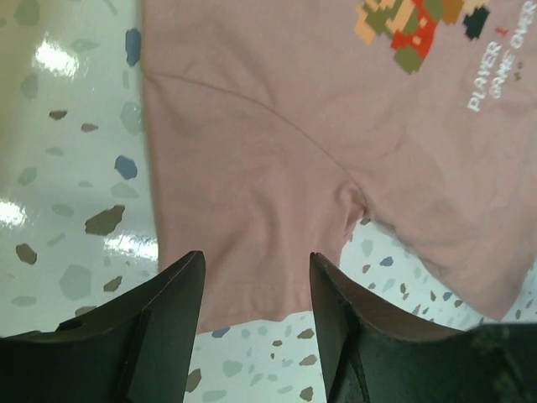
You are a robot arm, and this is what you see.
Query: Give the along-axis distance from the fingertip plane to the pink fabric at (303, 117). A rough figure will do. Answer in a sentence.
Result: The gripper's remaining advance to be level with the pink fabric is 15 centimeters.
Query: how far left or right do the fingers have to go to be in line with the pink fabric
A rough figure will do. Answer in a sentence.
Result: The left/right gap between the gripper fingers and the pink fabric measures 3 centimeters right.
